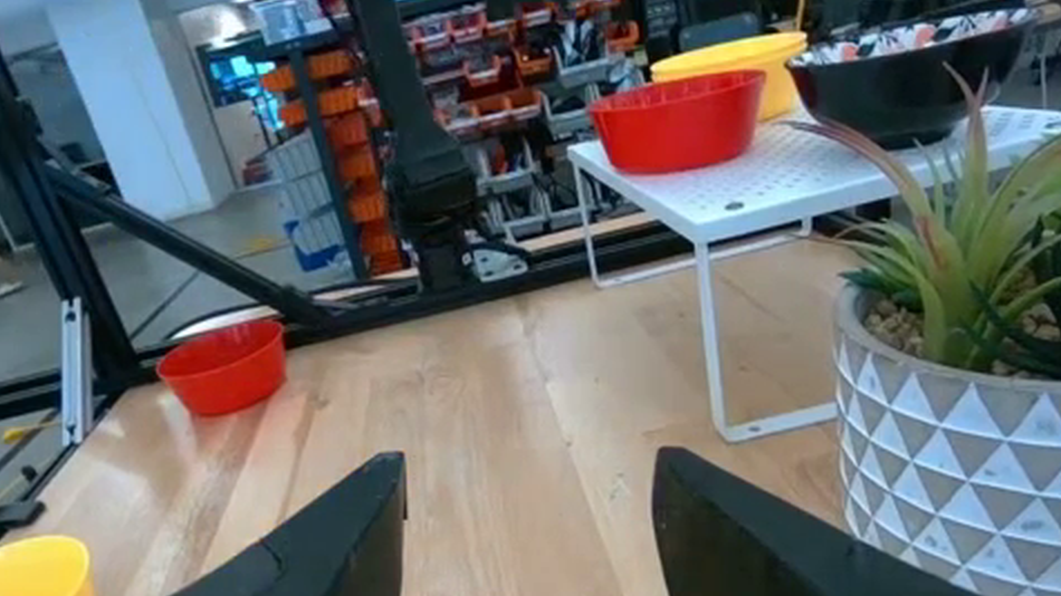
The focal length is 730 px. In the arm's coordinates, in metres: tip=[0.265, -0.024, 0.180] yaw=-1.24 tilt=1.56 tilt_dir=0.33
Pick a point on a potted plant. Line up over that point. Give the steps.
Potted plant: pixel (999, 342)
Where the gripper would land: below the picture
Gap right in the picture ≈ 0.149 m
Gap up in the picture ≈ 0.113 m
Picture right, in the arm's axes = (cos(yaw), sin(yaw)) = (cos(-1.24), sin(-1.24)) = (0.325, -0.946)
Picture up, in the arm's axes = (-sin(yaw), cos(yaw)) = (0.946, 0.325)
Move = gap right × picture right + gap up × picture up = 0.149 × (0.325, -0.946) + 0.113 × (0.946, 0.325) = (0.155, -0.104) m
Goal = tip + move = (0.265, -0.024) + (0.155, -0.104) = (0.420, -0.128) m
Distance to move = √(0.155² + (-0.104)²) = 0.187 m
Lined up to begin with (within 0.02 m)? 0.187 ≥ 0.02, so no
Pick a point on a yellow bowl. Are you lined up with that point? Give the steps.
Yellow bowl: pixel (21, 585)
Where the gripper would land: below the picture
Gap right in the picture ≈ -0.305 m
Gap up in the picture ≈ 0.243 m
Picture right, in the arm's axes = (cos(yaw), sin(yaw)) = (cos(-1.24), sin(-1.24)) = (0.325, -0.946)
Picture up, in the arm's axes = (-sin(yaw), cos(yaw)) = (0.946, 0.325)
Move = gap right × picture right + gap up × picture up = -0.305 × (0.325, -0.946) + 0.243 × (0.946, 0.325) = (0.131, 0.368) m
Goal = tip + move = (0.265, -0.024) + (0.131, 0.368) = (0.396, 0.344) m
Distance to move = √(0.131² + 0.368²) = 0.391 m
Lined up (within 0.02 m)? 0.391 ≥ 0.02, so no
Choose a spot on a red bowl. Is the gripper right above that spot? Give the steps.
Red bowl: pixel (677, 126)
Where the gripper would land: below the picture
Gap right in the picture ≈ 0.136 m
Gap up in the picture ≈ 0.393 m
Picture right, in the arm's axes = (cos(yaw), sin(yaw)) = (cos(-1.24), sin(-1.24)) = (0.325, -0.946)
Picture up, in the arm's axes = (-sin(yaw), cos(yaw)) = (0.946, 0.325)
Move = gap right × picture right + gap up × picture up = 0.136 × (0.325, -0.946) + 0.393 × (0.946, 0.325) = (0.416, -0.001) m
Goal = tip + move = (0.265, -0.024) + (0.416, -0.001) = (0.681, -0.025) m
Distance to move = √(0.416² + (-0.001)²) = 0.416 m
Lined up (within 0.02 m)? 0.416 ≥ 0.02, so no
